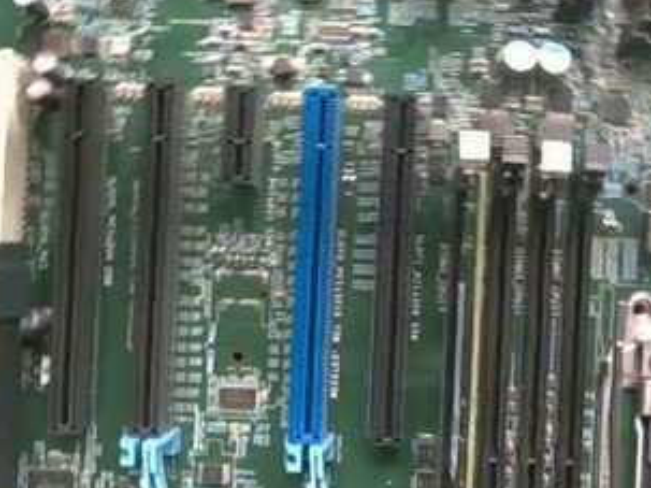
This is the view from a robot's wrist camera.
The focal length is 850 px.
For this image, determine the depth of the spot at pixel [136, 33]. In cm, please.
About 23.0 cm.
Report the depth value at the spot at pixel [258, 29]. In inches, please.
About 9.0 in.
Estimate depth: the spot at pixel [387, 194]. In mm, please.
About 219 mm.
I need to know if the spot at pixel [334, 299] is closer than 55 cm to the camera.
Yep.
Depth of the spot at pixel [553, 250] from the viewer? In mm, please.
About 220 mm.
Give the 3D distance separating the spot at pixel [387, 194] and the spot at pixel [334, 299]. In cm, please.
About 3.2 cm.
